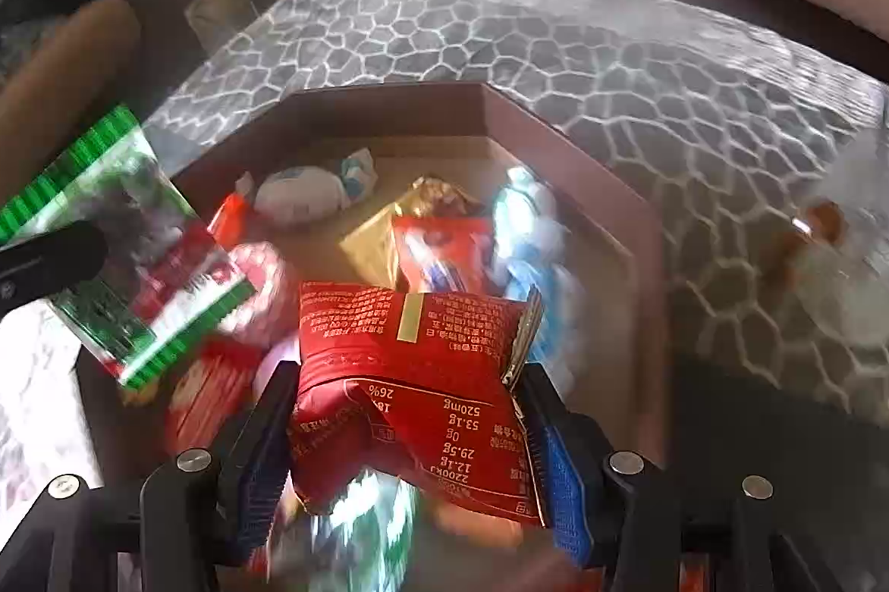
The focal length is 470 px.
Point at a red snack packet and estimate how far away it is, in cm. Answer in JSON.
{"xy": [400, 391], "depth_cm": 9.4}
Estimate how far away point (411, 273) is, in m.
0.201
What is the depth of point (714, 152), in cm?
24.6
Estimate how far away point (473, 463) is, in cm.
9.3
